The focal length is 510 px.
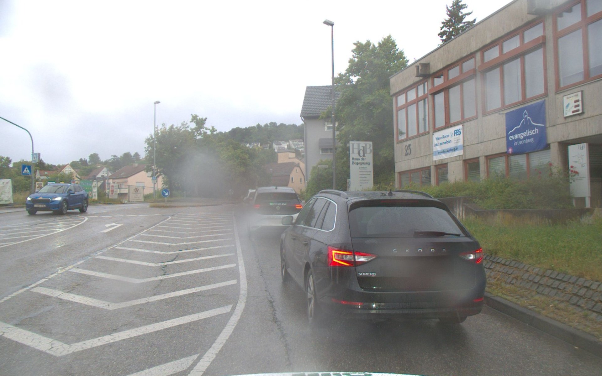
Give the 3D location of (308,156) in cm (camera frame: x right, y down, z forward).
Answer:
(24, -244, 4589)

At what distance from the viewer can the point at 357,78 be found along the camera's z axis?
30697 mm

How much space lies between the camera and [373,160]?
34333mm

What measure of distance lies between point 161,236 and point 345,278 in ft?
41.1

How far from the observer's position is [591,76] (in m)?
16.4

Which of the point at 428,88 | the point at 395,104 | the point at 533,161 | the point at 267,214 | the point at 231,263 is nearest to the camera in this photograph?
the point at 231,263

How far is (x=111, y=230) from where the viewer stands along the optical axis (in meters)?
18.2

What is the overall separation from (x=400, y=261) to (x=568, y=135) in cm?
1329

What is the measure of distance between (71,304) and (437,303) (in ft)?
16.3

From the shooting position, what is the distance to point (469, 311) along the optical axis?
438cm

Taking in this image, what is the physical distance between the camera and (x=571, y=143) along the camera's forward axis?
52.4 ft

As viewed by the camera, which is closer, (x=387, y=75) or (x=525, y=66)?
(x=525, y=66)

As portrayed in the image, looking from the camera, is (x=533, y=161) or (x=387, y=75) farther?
(x=387, y=75)

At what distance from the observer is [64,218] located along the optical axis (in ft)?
82.1

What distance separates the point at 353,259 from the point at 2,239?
14016mm

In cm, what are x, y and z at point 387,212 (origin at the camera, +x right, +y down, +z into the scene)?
(73, 24, 454)

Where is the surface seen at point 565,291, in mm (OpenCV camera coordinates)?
(3114, 1220, 6081)

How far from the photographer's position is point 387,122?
29174 mm

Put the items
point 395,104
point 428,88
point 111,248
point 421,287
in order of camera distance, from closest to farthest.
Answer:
point 421,287, point 111,248, point 428,88, point 395,104

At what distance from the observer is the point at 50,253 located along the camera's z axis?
12.0 meters

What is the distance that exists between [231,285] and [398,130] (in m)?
20.1

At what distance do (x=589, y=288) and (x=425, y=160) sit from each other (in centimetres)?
1840

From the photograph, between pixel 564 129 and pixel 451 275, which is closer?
pixel 451 275
